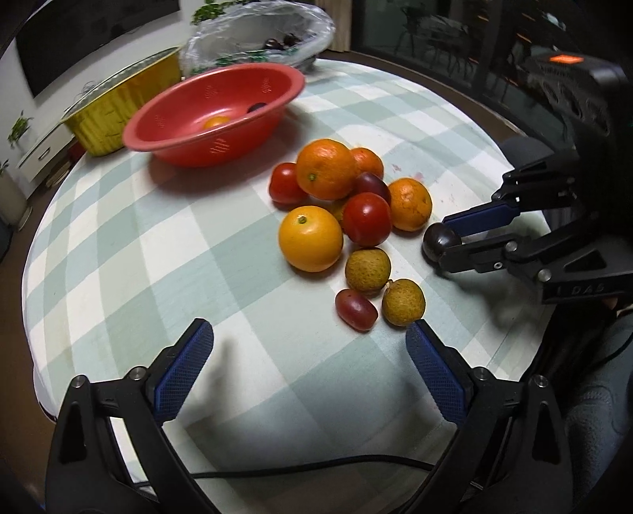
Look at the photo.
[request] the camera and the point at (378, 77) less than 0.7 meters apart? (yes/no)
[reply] Yes.
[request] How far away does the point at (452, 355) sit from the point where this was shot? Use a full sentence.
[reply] The point at (452, 355) is at a depth of 0.076 meters.
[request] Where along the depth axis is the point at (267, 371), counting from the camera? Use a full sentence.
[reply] Relative to the camera, the point at (267, 371) sits at a depth of 0.127 meters.
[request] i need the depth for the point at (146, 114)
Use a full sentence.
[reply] The camera is separated from the point at (146, 114) by 0.205 meters.
